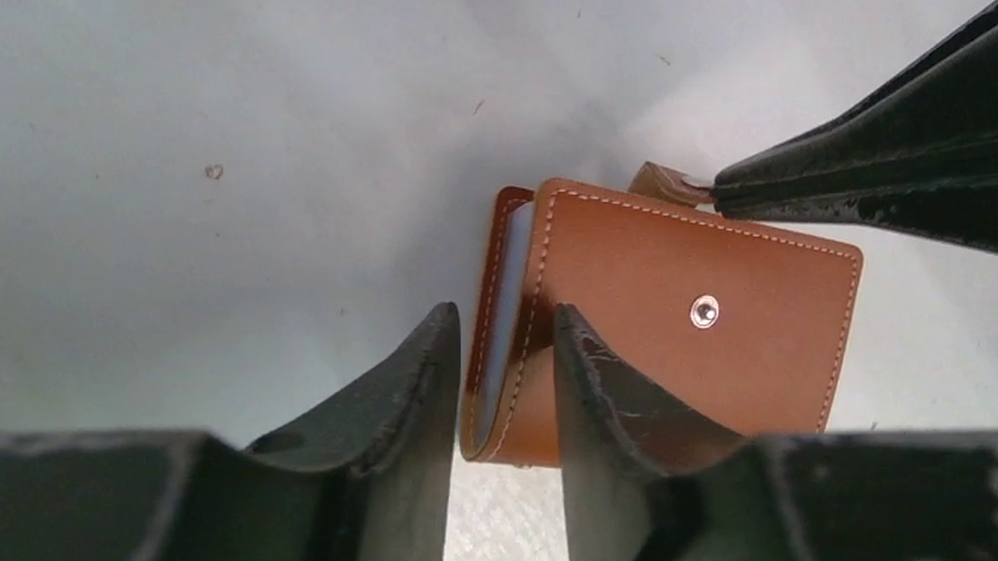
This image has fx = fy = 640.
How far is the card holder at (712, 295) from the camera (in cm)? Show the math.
True size ≈ 10.0 cm
Opposite edges: (479, 306), (845, 346)
Apparent size = √((845 - 479)² + (346 - 306)²) = 368 px
Depth = focal length · true size / apparent size = 640 · 10.0 / 368 = 17.4 cm
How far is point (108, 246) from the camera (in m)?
0.147
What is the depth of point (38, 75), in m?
0.145
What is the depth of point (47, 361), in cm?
13.9
